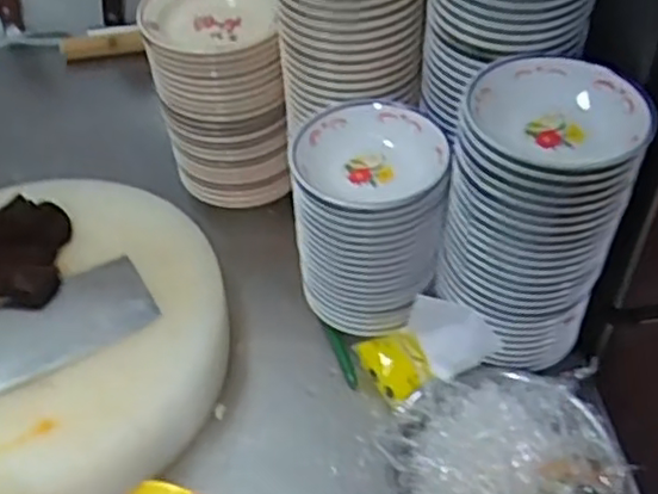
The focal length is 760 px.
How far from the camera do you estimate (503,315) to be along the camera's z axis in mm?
636

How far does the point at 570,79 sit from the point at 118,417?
453mm

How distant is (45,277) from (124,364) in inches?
4.34

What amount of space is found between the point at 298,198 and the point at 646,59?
284mm

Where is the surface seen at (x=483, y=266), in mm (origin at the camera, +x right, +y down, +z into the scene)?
(124, 16, 611)

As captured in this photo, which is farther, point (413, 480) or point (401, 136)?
point (401, 136)

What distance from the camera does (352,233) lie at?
641 mm

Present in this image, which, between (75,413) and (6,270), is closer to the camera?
(75,413)

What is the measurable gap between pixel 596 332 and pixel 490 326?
0.115 meters

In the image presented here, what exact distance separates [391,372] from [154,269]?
248 mm

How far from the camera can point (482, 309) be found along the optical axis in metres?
0.636

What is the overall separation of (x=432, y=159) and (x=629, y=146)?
166 mm

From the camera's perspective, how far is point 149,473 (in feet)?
2.150

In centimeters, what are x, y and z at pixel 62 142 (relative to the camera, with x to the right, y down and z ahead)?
(-40.8, -16.0, 117.0)

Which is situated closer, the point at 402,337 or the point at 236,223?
the point at 402,337

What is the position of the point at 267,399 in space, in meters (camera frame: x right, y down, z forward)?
(-0.058, 0.144, 0.721)

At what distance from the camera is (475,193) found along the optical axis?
57.6cm

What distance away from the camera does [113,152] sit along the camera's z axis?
3.926ft

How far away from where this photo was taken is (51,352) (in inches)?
26.24

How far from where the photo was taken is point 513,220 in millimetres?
585

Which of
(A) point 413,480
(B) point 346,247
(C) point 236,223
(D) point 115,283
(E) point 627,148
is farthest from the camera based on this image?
(C) point 236,223

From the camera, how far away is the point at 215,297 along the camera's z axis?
0.710 meters

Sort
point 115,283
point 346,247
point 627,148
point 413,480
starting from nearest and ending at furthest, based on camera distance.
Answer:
point 627,148, point 413,480, point 346,247, point 115,283
